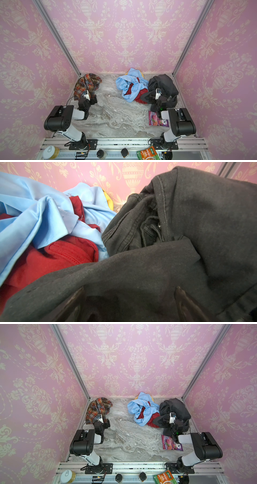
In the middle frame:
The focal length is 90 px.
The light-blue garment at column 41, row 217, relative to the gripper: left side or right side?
left
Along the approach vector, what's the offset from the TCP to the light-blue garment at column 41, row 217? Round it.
approximately 6 centimeters
